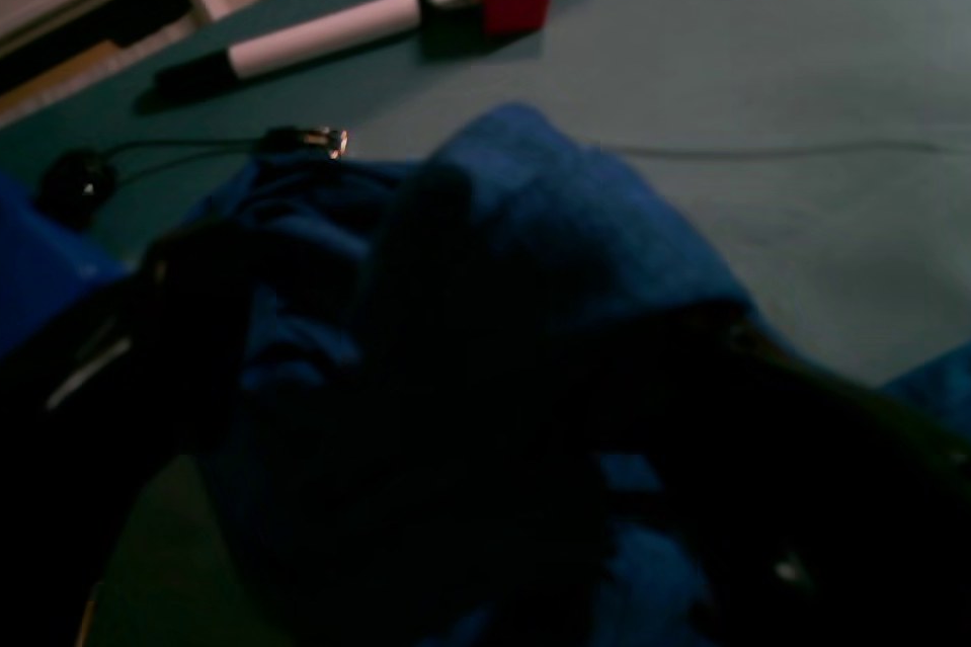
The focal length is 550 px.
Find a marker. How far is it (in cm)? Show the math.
Pixel: (381, 18)
Endpoints: (159, 91), (420, 5)
Size in the image = √((420 − 159)² + (91 − 5)²) = 275 px
Actual size ≈ 14.6 cm
Distance from the camera = focal length × actual size / size in the image = 550 × 14.6 / 275 = 29.2 cm
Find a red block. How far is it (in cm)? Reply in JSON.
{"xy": [515, 10], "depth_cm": 27.4}
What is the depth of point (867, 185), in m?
0.240
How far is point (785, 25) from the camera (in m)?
0.266
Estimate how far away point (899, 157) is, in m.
0.241
